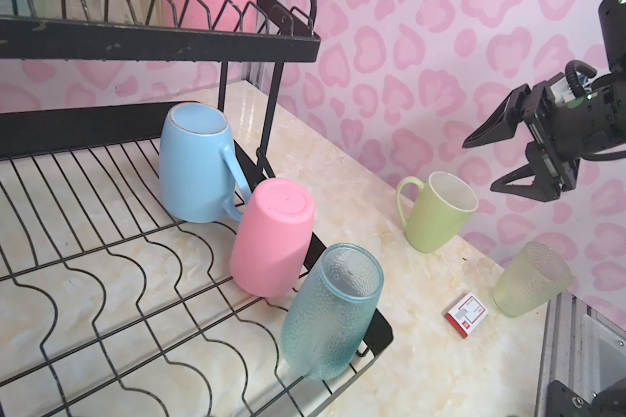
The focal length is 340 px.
**Who's farther from the camera here, the green tumbler at [529, 279] or the light blue mug? Return JSON.**
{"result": "green tumbler"}

**Distance between the green tumbler at [529, 279] and the light blue mug at [194, 167] please
In inches, please. Return JSON.**
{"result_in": 17.7}

**How long does the green tumbler at [529, 279] measure from end to end, in inches? Return JSON.**
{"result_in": 4.5}

**How far does the teal tumbler at [331, 310] sit from the small red-and-white box at [465, 314], in inches? Return JSON.**
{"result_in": 10.9}

**Looking at this photo, what's the depth of the teal tumbler at [331, 310], in inches? Return JSON.**
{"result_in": 11.0}

